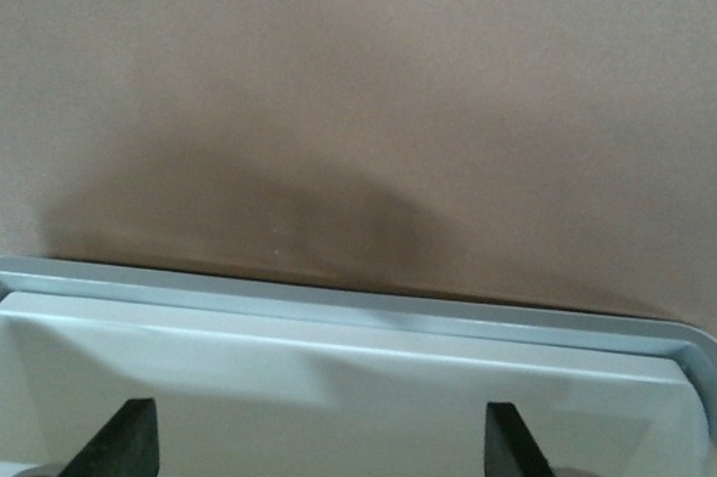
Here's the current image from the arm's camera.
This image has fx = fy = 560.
distance from fingertips to the pulled-out drawer located at column 353, row 311, in inches? Tell me briefly.
About 2 inches straight-line.
